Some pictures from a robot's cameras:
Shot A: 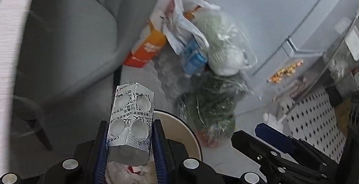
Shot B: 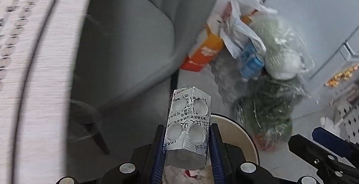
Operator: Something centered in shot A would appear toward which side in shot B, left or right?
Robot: right
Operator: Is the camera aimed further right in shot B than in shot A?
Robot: no
